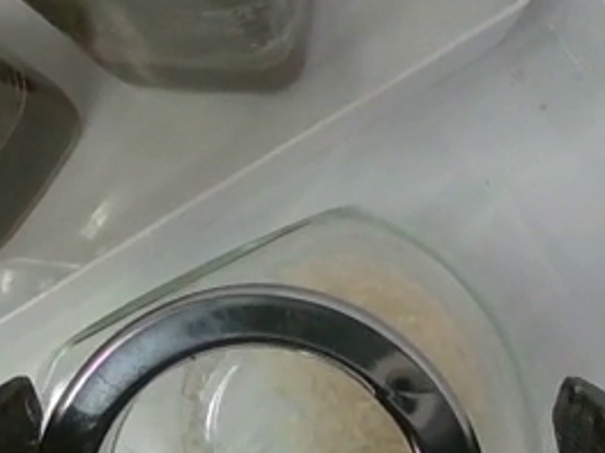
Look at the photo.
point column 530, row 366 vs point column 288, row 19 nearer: Point column 288, row 19.
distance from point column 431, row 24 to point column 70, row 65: 95 mm.
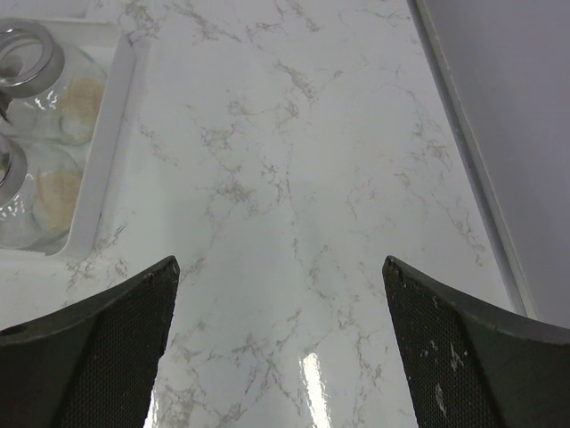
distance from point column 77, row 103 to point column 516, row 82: 452 mm.
